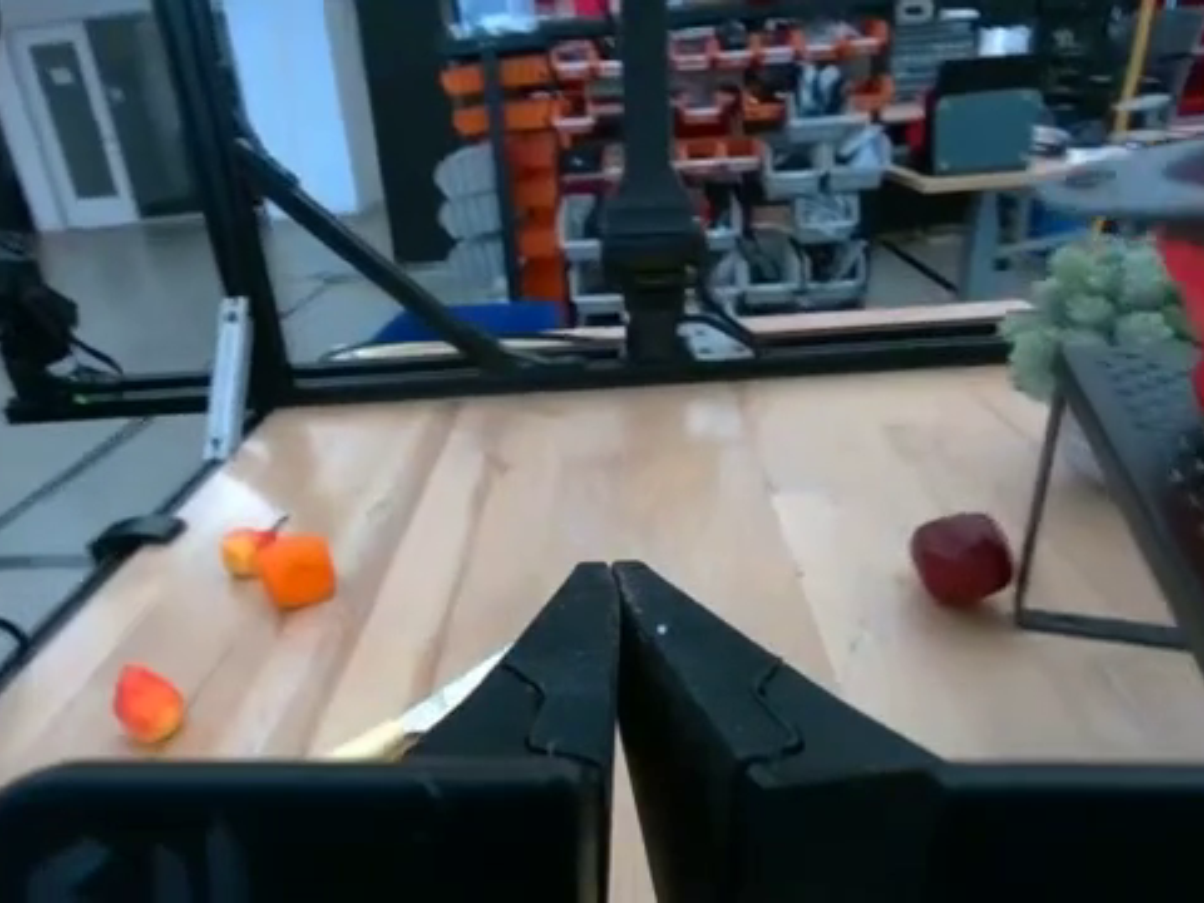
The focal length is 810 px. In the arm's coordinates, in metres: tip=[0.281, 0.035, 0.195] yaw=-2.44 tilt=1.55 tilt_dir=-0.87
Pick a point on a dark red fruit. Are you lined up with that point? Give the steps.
Dark red fruit: pixel (956, 558)
Spot straight below the gripper: below the picture
Gap right in the picture ≈ 0.181 m
Gap up in the picture ≈ 0.247 m
Picture right, in the arm's axes = (cos(yaw), sin(yaw)) = (cos(-2.44), sin(-2.44)) = (-0.764, -0.645)
Picture up, in the arm's axes = (-sin(yaw), cos(yaw)) = (0.645, -0.764)
Move = gap right * picture right + gap up * picture up = 0.181 * (-0.764, -0.645) + 0.247 * (0.645, -0.764) = (0.021, -0.305) m
Target = tip + move = (0.281, 0.035) + (0.021, -0.305) = (0.302, -0.270) m
Distance to move = sqrt(0.021^2 + (-0.305)^2) = 0.306 m
Lined up (within 0.02 m)? 0.306 >= 0.02, so no
